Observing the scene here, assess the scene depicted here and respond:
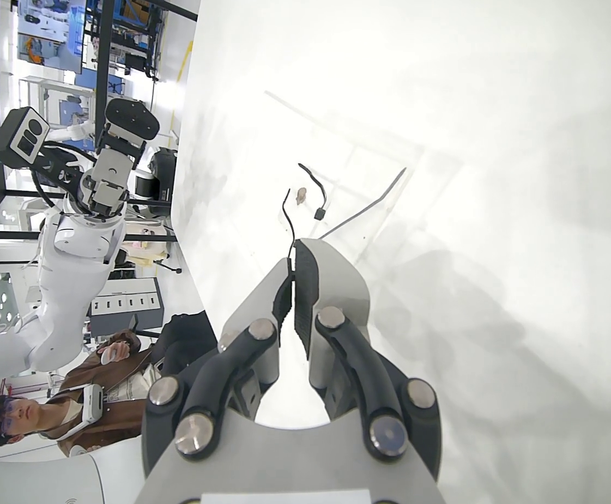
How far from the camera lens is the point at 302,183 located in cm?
20.3

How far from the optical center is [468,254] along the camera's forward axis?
0.369ft

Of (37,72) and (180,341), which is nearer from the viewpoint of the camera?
(180,341)

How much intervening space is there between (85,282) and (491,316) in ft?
1.85

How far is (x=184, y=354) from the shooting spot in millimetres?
958

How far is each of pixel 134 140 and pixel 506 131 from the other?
15.12 inches

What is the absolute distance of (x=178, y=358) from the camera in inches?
37.64

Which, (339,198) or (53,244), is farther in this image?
(53,244)

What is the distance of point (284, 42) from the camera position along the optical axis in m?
0.22

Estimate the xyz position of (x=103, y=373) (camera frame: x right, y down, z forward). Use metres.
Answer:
(-0.888, 0.540, 1.128)

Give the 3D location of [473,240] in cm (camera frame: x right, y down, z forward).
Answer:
(7.2, -0.4, 11.1)

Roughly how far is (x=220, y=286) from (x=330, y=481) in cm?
30.8

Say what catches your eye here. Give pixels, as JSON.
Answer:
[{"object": "thin black zip tie", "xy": [290, 224]}]

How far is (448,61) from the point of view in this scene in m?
0.11

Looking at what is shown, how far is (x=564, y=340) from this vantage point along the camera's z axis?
88 millimetres

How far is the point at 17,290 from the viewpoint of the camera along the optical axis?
3179mm

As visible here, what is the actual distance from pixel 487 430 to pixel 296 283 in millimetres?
102

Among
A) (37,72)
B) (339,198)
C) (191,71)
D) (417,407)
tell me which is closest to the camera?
(417,407)
